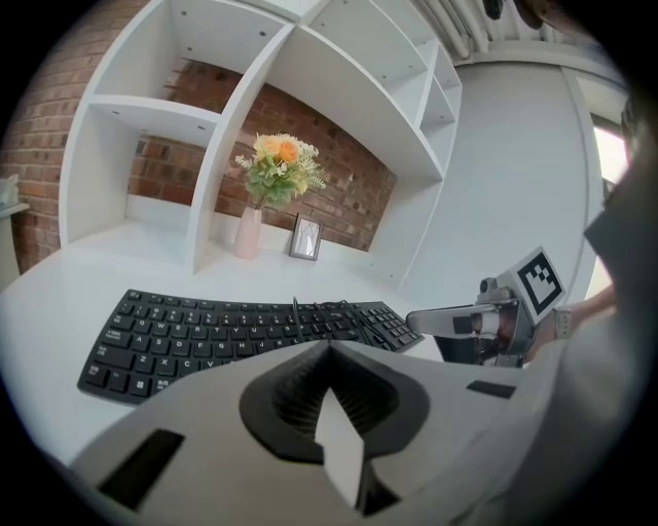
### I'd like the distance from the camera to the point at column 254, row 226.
About 0.336m.

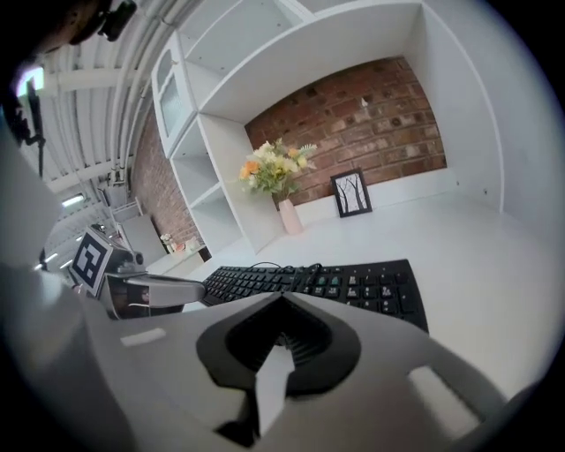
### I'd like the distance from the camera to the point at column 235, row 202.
About 0.385m.

